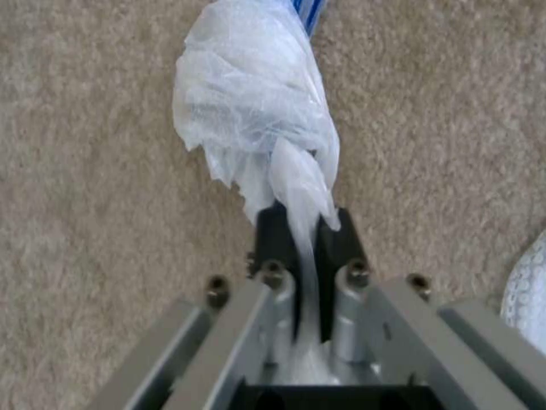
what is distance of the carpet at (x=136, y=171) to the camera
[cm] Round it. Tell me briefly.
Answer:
I'd say 15 cm.
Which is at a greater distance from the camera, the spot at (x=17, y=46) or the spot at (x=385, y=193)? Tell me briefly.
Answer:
The spot at (x=17, y=46) is farther.
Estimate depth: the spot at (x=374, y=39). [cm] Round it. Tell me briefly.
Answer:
Somewhere near 13 cm.
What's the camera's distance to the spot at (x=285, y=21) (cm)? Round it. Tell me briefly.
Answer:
Its depth is about 12 cm.
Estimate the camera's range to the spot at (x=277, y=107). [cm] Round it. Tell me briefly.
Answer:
That's 11 cm.
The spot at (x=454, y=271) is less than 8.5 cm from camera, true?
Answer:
no
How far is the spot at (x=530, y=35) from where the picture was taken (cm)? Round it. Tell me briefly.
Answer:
Around 12 cm.
